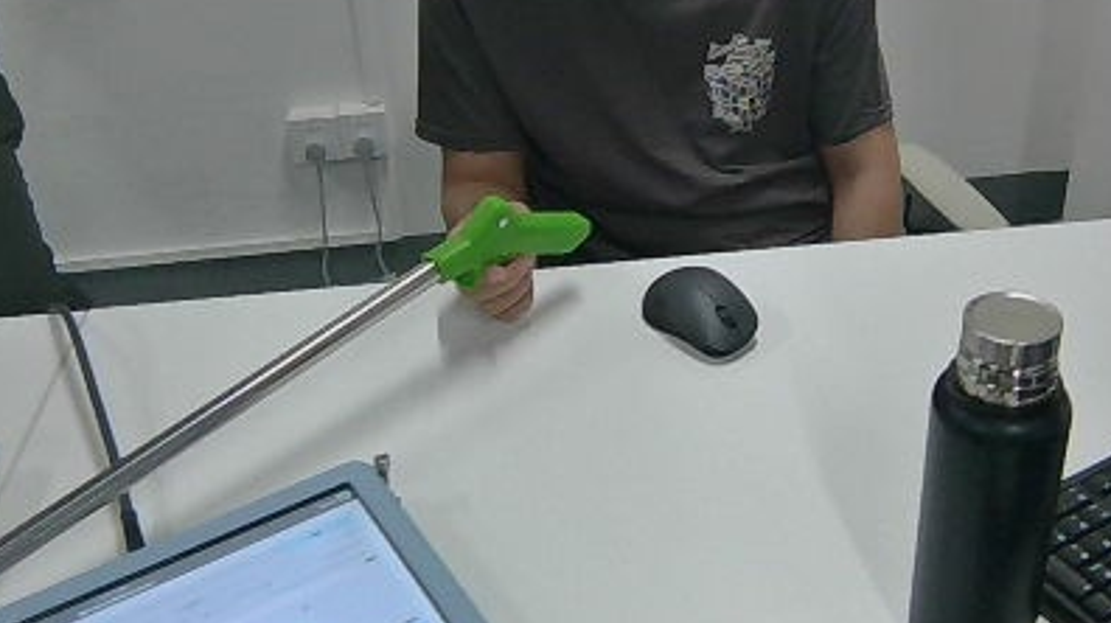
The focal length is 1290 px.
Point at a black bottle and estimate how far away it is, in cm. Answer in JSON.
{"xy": [1000, 411], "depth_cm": 64.1}
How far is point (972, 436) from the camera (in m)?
0.645
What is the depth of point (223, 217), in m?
2.418
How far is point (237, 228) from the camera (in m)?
2.434
